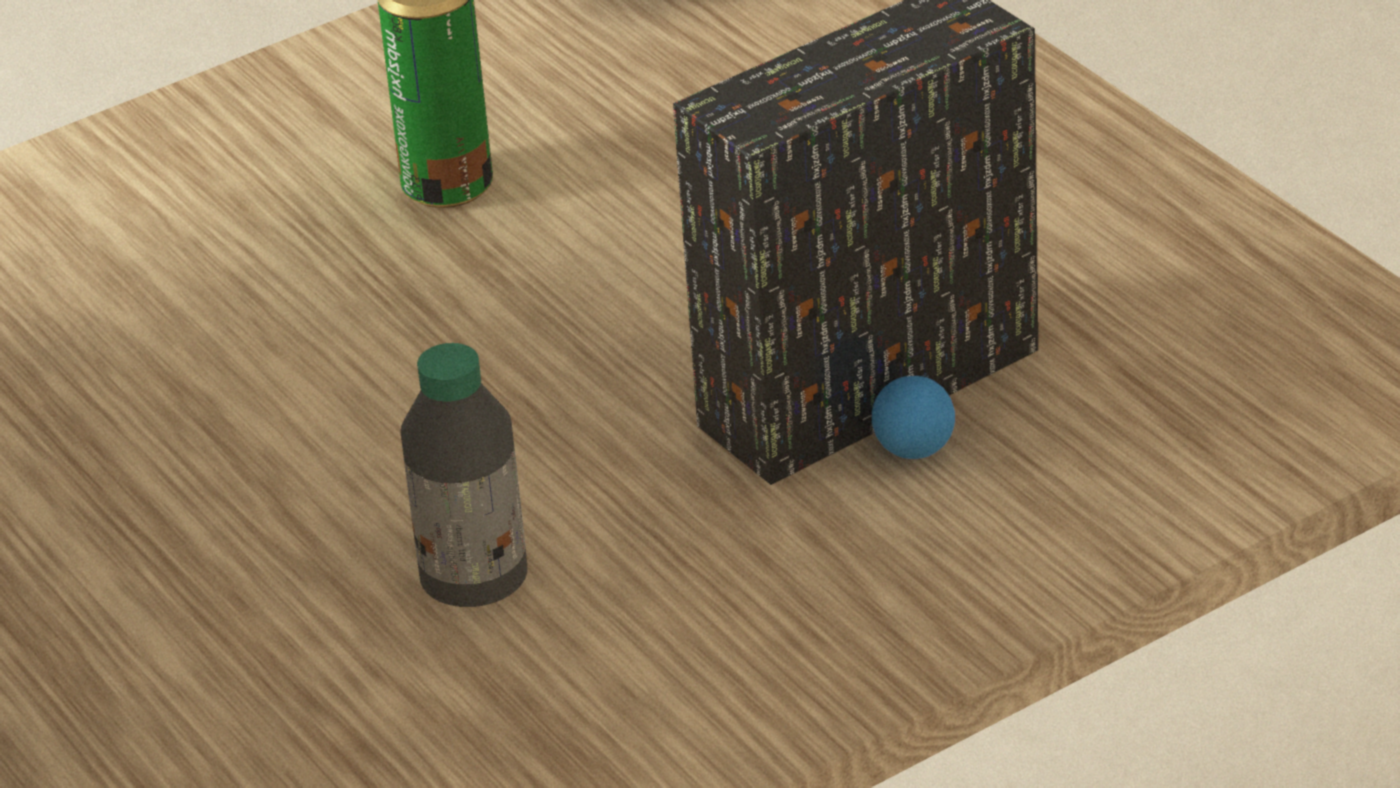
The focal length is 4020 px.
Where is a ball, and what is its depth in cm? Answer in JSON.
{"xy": [913, 417], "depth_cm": 204.3}
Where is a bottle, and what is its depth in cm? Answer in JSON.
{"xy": [462, 483], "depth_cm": 195.0}
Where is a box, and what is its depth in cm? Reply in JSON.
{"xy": [858, 225], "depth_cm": 200.6}
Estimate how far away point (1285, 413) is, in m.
2.083
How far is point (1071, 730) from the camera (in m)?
2.980
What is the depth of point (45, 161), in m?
2.342
